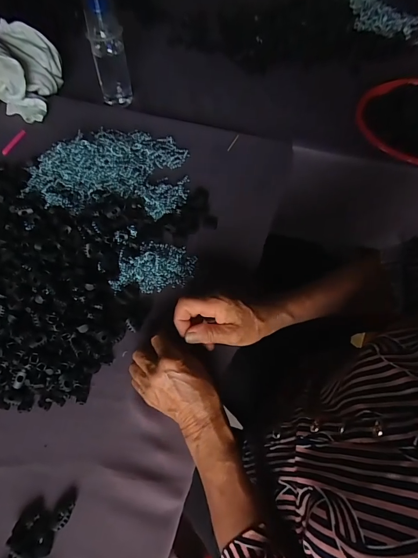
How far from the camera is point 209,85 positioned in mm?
762

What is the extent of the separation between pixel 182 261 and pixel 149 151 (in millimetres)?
233

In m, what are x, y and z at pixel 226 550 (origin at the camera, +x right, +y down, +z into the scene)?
(0.015, 0.237, 0.284)

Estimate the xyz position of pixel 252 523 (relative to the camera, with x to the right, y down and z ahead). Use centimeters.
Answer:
(3.8, 21.6, 29.0)

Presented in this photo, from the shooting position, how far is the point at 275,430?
356mm

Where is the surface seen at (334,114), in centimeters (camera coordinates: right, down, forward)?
(26.6, -35.2, 78.7)

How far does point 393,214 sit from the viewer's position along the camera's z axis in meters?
0.721

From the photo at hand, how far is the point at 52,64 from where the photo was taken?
68.2cm

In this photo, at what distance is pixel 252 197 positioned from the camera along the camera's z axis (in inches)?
22.29

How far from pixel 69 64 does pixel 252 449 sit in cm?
105.1

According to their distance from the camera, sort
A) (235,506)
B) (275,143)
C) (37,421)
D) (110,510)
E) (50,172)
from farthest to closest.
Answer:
(275,143) → (50,172) → (37,421) → (110,510) → (235,506)

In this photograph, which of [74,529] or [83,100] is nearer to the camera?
[74,529]

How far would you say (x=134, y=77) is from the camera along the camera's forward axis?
72.6 centimetres

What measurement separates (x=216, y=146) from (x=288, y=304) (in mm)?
345

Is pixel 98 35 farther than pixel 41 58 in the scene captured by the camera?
No

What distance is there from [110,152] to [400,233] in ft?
1.999

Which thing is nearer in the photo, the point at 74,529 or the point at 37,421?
the point at 74,529

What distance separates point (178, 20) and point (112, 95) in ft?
1.135

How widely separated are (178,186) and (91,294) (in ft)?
0.760

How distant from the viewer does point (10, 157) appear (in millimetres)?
587

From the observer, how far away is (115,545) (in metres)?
0.314

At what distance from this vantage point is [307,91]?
790 mm

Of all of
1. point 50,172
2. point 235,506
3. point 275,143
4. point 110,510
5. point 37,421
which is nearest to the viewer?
point 235,506
